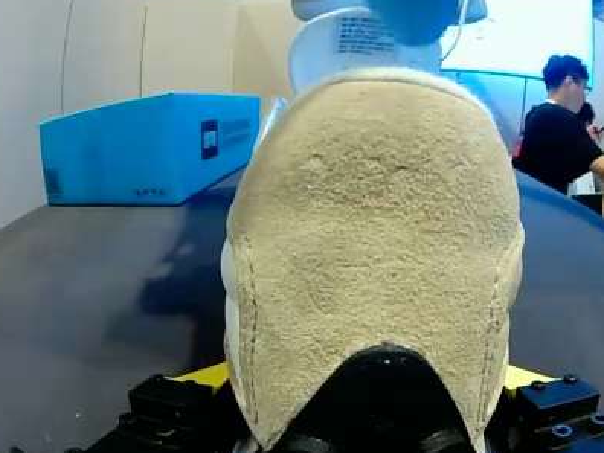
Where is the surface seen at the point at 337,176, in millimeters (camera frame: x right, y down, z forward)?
(7, -10, 63)

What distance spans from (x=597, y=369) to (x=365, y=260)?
0.172m

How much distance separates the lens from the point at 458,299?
0.060m

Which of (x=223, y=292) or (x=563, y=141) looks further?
(x=563, y=141)

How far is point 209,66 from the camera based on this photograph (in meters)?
2.420

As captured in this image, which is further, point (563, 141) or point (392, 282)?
point (563, 141)

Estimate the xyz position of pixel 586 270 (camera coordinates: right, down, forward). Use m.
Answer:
(0.261, 0.040, 0.212)

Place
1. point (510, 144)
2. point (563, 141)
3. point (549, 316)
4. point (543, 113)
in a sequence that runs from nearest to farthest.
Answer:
1. point (549, 316)
2. point (563, 141)
3. point (543, 113)
4. point (510, 144)

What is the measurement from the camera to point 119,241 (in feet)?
0.963

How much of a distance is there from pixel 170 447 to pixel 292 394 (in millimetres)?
32

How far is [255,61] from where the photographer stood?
245.3 cm

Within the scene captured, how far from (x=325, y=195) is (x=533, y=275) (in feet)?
0.799

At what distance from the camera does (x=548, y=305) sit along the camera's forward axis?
0.568 feet

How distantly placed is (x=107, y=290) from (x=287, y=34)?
8.479 feet

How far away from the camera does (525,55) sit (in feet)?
4.230

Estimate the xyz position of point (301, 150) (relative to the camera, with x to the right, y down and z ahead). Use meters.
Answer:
(0.000, -0.016, 0.065)

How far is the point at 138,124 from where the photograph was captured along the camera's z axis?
1.174 feet

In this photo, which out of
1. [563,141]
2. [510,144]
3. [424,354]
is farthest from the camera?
[510,144]

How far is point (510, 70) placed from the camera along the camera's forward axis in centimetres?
138.8

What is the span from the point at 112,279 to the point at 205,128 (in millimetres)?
279

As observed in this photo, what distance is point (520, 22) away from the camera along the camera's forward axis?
4.041 feet

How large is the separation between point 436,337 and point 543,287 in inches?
8.30
